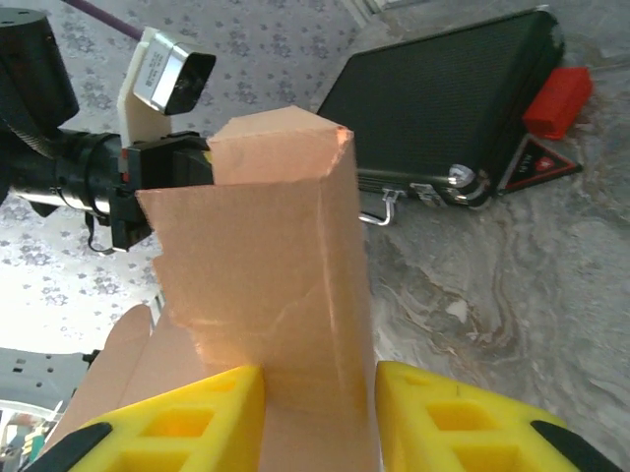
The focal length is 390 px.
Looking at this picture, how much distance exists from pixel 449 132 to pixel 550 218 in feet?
0.391

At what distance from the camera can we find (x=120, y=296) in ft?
2.504

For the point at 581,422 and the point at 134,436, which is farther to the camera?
the point at 581,422

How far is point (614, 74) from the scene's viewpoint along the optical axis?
1.164ft

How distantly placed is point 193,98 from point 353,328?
0.712 ft

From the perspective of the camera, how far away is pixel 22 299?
26.74 inches

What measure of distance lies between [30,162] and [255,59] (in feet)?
1.859

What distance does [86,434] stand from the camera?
0.062 metres

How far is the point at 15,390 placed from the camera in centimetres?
40.0

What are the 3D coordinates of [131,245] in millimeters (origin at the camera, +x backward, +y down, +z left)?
(-242, 6, 117)

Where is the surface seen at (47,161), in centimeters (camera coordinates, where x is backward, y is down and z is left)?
(-25.6, -5.0, 18.1)

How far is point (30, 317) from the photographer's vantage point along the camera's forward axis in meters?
0.696

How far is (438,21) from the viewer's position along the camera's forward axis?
60.0 centimetres

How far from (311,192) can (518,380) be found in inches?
11.41

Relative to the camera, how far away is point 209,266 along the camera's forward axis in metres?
0.083

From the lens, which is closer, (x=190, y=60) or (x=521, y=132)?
(x=190, y=60)

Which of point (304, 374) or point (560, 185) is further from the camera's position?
point (560, 185)
